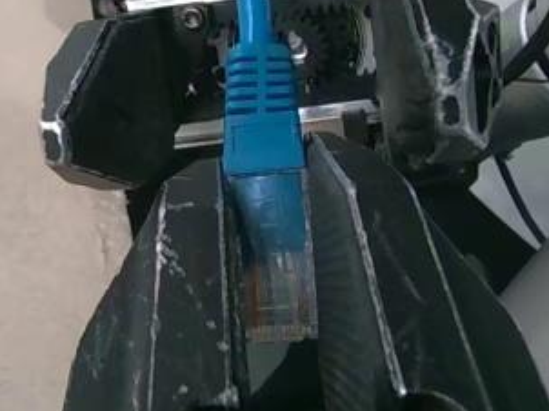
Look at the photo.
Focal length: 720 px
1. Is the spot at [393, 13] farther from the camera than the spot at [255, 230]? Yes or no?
yes
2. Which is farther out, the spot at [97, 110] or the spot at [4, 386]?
spot at [4, 386]
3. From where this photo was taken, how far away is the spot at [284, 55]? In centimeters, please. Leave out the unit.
10.6
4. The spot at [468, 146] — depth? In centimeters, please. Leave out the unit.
11.6
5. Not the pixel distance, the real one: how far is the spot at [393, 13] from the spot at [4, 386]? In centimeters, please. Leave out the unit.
21.6
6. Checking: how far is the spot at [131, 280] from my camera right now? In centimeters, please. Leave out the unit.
7.2
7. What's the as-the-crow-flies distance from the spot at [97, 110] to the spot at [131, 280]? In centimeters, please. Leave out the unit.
7.5
